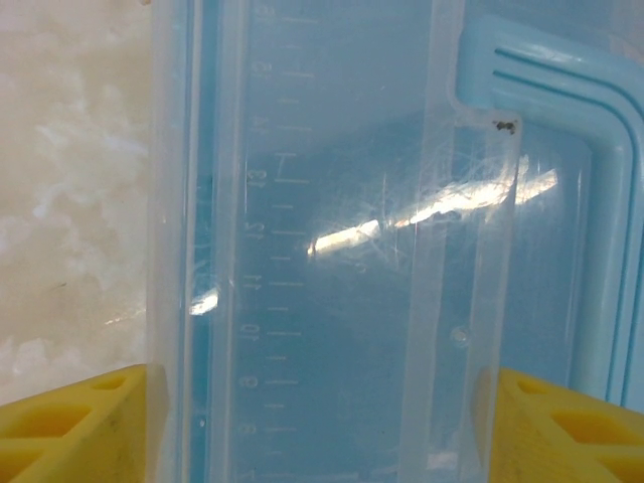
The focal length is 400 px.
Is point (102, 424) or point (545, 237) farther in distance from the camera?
point (545, 237)

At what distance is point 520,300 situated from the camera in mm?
218

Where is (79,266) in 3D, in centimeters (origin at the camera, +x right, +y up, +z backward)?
(-11.7, -1.1, -19.5)

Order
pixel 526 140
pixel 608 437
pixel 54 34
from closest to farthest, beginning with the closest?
pixel 608 437, pixel 54 34, pixel 526 140

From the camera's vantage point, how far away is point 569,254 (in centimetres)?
22.1

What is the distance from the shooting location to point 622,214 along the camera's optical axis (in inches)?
8.61

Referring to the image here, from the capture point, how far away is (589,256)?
0.222m

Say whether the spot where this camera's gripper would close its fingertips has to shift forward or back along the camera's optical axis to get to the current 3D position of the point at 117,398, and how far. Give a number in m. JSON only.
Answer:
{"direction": "back", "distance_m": 0.018}

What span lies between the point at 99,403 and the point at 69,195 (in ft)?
0.504

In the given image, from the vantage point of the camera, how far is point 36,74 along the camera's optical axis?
0.185m

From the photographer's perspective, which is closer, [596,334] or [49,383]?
[49,383]

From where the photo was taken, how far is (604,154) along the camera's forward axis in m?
0.216

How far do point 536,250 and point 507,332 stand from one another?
0.159 ft

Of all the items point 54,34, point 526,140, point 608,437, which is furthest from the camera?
point 526,140

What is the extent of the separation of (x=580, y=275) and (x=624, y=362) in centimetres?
5.8

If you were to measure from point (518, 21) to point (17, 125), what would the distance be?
25.5 cm

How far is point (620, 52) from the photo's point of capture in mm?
211

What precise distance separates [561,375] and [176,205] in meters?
0.234

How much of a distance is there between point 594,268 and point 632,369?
63 mm

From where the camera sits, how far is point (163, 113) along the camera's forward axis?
0.629ft

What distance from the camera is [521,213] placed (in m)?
0.214

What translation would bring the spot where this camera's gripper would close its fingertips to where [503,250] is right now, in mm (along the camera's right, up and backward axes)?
(100, 31, -118)

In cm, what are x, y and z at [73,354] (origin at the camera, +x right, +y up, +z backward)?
(-12.3, -5.6, -19.9)

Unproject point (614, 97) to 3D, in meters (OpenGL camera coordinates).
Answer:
(0.161, 0.079, -0.210)

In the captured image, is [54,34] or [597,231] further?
[597,231]

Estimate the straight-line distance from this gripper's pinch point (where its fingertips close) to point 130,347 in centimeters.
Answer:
14.5

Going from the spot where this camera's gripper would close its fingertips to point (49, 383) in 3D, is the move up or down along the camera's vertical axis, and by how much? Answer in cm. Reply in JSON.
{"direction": "down", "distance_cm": 3.7}
